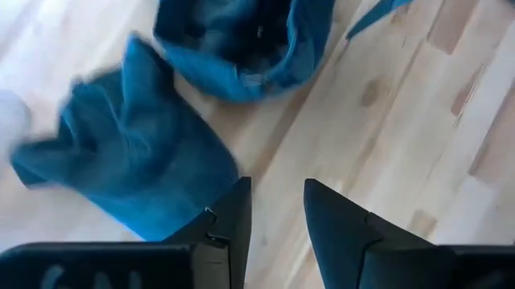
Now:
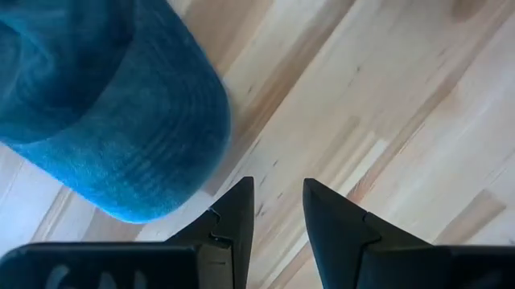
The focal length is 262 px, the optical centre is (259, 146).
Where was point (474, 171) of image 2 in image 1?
[404, 197]
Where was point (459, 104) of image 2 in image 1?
[379, 155]
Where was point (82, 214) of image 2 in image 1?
hidden
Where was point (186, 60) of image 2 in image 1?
[211, 145]
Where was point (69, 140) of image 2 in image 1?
[148, 195]
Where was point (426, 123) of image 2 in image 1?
[362, 168]
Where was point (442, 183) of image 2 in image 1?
[385, 208]
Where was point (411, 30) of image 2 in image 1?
[338, 116]
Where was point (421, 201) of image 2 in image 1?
hidden
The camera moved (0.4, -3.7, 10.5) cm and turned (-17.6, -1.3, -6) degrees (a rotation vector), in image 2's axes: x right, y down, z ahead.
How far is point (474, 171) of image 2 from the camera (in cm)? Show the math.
Same point in image 1: (404, 197)
Lens distortion: small
With the camera's turn undone = (404, 197) rotated by (17.6, 1.3, 6) degrees = (407, 131)
Disparity in x = 407 - 474 = -67 px
Pixels from centre = 407 - 259 = 148 px
Depth = (focal length * move right - pixels from centre * move ahead) / disparity = (262 * 0.4 - 148 * 10.5) / (-67) = (104.8 - 1554) / (-67) = -1449.2 / (-67) = 21.6 cm
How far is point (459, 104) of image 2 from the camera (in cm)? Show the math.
Same point in image 1: (379, 155)
Lens distortion: small
With the camera's turn undone = (379, 155) rotated by (17.6, 1.3, 6) degrees = (393, 86)
Disparity in x = 393 - 459 = -66 px
Pixels from centre = 393 - 259 = 134 px
Depth = (focal length * move right - pixels from centre * move ahead) / disparity = (262 * 0.4 - 134 * 10.5) / (-66) = (104.8 - 1407) / (-66) = -1302.2 / (-66) = 19.7 cm
